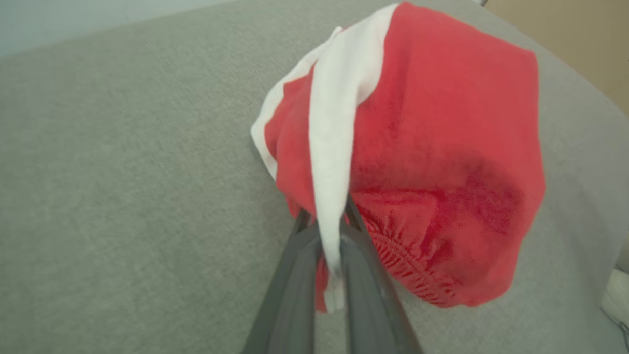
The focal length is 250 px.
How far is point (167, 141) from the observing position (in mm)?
167

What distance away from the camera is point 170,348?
110 millimetres

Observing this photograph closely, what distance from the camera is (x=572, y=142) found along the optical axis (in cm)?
24.7

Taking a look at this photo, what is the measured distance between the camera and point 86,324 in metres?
0.109

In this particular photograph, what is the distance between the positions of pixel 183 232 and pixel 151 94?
117 mm

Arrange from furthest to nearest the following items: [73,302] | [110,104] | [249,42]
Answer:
1. [249,42]
2. [110,104]
3. [73,302]

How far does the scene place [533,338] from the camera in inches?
5.77

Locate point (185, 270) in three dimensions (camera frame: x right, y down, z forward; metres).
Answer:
(-0.067, 0.048, 0.128)

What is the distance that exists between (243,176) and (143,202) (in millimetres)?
58

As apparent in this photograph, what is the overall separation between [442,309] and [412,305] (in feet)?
0.064

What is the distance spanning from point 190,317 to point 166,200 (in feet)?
0.218

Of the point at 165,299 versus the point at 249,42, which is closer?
the point at 165,299

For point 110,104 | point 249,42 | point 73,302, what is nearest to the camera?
point 73,302

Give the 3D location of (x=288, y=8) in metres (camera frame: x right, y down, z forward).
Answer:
(-0.030, -0.198, 0.298)

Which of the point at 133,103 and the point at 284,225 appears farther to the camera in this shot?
the point at 133,103

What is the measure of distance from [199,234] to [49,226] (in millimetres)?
78

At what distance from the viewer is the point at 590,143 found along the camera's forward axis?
0.254 meters

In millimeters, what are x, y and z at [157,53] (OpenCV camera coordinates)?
(-137, -108, 221)

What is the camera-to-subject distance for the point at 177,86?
198 mm

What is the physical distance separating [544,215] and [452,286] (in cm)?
15.4

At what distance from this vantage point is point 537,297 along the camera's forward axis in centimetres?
15.9

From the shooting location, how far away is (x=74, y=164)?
0.149m

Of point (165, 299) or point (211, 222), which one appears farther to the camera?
point (211, 222)
